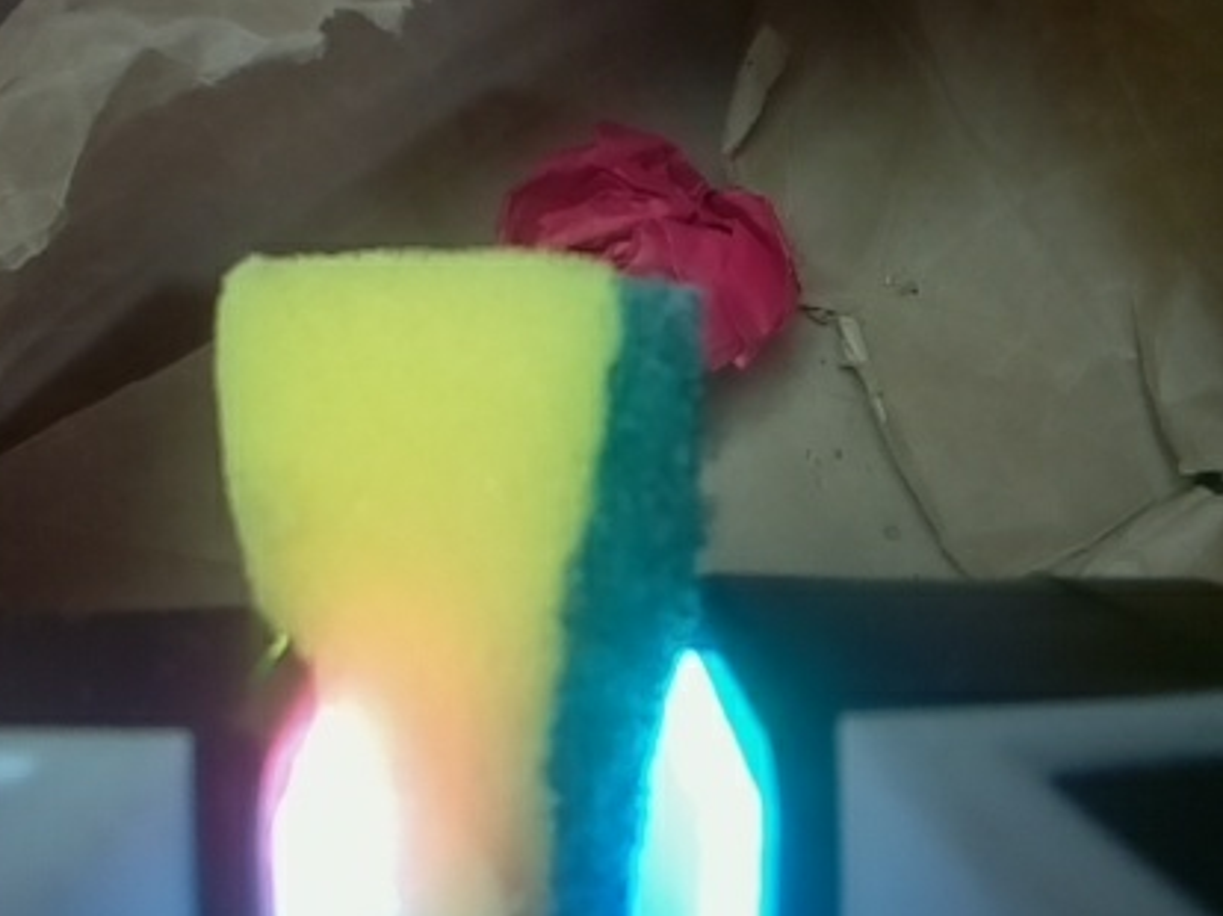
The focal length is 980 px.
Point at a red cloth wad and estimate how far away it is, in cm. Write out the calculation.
Pixel: (663, 246)
Edges: (544, 164), (791, 316)
Apparent size = sqrt((791 - 544)**2 + (316 - 164)**2) = 290 px
Actual size ~ 6.1 cm
Distance from the camera = focal length * actual size / apparent size = 980 * 6.1 / 290 = 20.6 cm
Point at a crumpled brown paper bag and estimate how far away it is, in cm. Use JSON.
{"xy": [1059, 199], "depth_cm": 23.7}
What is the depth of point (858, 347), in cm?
23.7
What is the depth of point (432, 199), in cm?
24.3
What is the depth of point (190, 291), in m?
0.234
